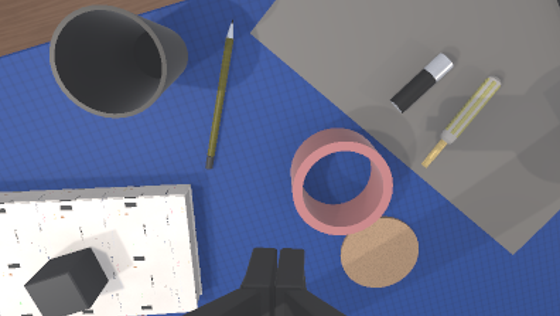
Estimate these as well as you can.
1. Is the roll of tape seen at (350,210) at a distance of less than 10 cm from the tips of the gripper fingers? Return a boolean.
false
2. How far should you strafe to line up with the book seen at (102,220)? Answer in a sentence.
Seen from the wrist camera, the book seen at (102,220) is offset from the fingertips by 18.7 cm left.
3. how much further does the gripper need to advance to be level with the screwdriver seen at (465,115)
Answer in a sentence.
The remaining forward travel before the fingers are even with the screwdriver seen at (465,115) is 24.1 cm.
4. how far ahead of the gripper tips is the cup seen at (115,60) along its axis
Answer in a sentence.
Depth-wise, along the approach, the cup seen at (115,60) lies in front of the fingers by 19.2 cm.
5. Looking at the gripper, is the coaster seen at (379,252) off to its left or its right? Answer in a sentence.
Relative to the gripper, the coaster seen at (379,252) is on the right.
